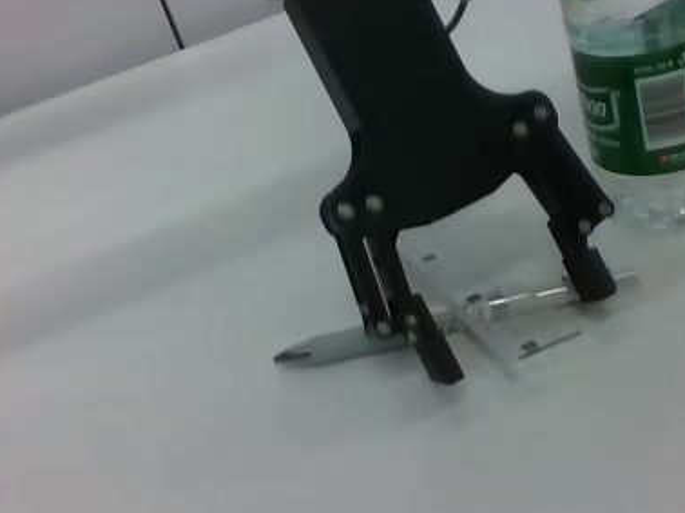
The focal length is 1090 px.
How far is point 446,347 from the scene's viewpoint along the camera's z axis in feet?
1.280

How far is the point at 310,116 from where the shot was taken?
0.662 meters

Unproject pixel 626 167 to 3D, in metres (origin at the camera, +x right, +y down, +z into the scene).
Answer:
(0.115, -0.036, 0.439)

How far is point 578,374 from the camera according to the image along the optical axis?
0.390 meters

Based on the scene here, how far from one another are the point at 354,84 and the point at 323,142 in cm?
26.9

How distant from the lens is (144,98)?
2.530 feet

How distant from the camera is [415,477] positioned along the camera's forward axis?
370 millimetres

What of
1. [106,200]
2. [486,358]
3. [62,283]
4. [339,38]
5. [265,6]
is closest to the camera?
[339,38]

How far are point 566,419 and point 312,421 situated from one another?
96 mm

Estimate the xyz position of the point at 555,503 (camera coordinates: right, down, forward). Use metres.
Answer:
(0.067, 0.077, 0.341)

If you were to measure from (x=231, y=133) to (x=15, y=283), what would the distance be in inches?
6.41

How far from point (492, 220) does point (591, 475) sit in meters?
0.176

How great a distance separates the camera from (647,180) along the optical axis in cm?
43.7

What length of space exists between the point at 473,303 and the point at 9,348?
22.7 centimetres

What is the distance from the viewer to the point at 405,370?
1.385 ft

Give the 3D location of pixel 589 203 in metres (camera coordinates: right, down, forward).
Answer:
(0.089, -0.019, 0.388)

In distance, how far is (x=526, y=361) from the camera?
1.327 feet

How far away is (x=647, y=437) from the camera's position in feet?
1.158

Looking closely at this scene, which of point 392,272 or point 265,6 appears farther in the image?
point 265,6

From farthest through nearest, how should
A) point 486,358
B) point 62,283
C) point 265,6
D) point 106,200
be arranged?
point 265,6 > point 106,200 > point 62,283 > point 486,358

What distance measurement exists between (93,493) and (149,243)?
0.188 meters

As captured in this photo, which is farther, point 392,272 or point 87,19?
point 87,19

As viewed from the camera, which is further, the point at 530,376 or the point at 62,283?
the point at 62,283
